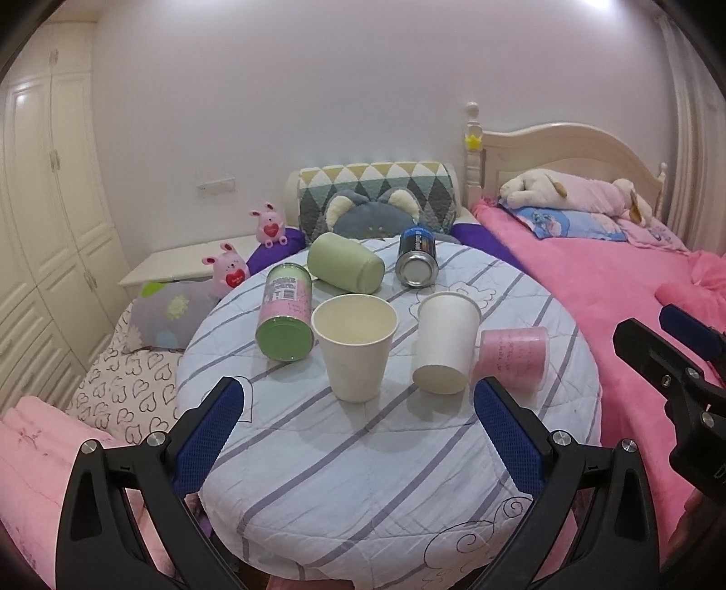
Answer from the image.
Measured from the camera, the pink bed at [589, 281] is 24.9 in away.
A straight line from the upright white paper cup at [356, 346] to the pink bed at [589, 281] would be 32.6 in long.
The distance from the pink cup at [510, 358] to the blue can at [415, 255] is 8.4 in.
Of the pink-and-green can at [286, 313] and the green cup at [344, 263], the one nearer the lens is the pink-and-green can.
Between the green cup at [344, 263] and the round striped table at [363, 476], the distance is 11.2 in.
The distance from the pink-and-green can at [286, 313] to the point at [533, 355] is 9.7 in.
